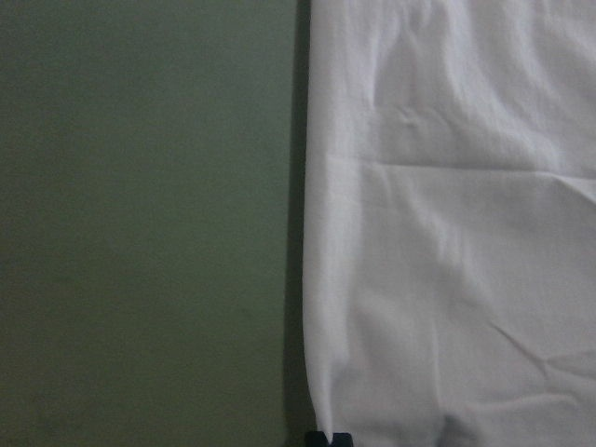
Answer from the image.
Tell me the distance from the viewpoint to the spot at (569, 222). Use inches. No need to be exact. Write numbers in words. seven inches
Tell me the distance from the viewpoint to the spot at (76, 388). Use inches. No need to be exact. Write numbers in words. six inches
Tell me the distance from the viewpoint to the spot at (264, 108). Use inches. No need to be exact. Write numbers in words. six inches
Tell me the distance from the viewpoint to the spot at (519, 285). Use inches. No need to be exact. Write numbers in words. seven inches
